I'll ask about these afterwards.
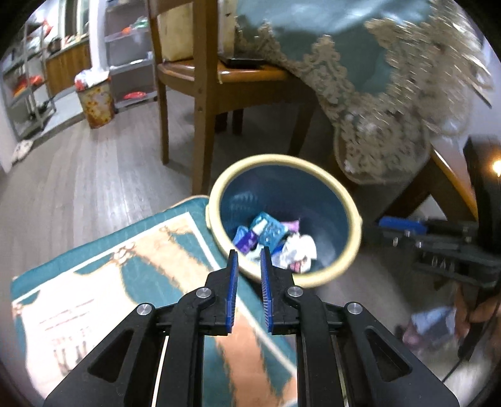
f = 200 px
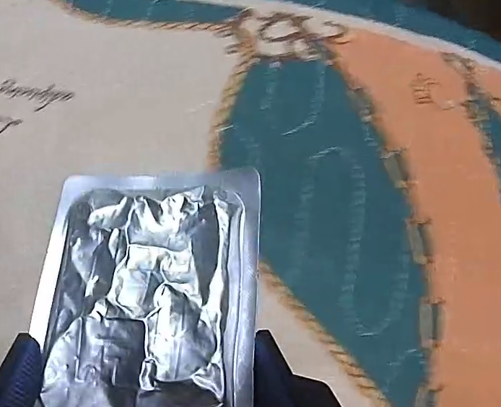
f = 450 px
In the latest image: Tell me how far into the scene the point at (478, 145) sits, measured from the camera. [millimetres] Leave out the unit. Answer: 164
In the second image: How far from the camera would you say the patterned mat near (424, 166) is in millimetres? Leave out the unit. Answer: 158
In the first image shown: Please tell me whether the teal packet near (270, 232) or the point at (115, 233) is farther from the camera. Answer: teal packet near (270, 232)
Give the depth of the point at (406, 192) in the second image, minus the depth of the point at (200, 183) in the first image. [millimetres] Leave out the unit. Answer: -322
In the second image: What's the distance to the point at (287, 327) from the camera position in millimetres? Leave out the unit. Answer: 133
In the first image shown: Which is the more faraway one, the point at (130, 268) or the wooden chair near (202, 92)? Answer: wooden chair near (202, 92)
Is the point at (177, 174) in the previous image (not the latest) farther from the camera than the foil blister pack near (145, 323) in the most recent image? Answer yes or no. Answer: yes
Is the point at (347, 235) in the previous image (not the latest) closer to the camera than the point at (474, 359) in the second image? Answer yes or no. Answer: no
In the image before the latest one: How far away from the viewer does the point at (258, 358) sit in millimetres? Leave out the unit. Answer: 185
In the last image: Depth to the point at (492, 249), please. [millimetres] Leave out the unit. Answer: 148
